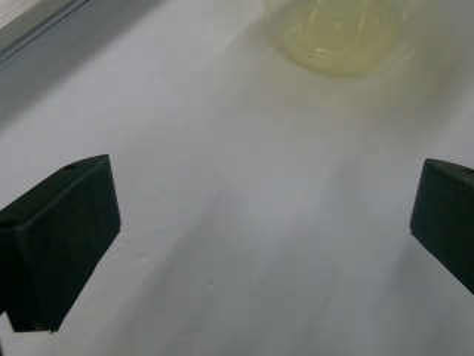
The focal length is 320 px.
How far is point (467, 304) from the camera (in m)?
0.112
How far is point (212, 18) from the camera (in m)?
0.187
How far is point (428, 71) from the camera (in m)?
0.159
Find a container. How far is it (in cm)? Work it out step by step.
Pixel: (342, 34)
Edge pixels: (277, 38), (399, 38)
Apparent size = 399 − 277 = 122 px
Real size ≈ 6.5 cm
Depth = focal length × real size / apparent size = 320 × 6.5 / 122 = 17.0 cm
